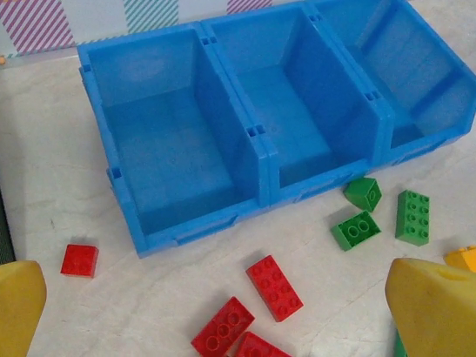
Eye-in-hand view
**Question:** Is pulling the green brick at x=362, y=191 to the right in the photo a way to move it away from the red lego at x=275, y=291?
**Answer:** Yes.

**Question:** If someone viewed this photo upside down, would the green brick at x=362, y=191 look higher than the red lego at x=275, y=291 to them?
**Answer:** No.

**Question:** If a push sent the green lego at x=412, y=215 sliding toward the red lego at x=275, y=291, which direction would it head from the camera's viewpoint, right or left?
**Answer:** Left.

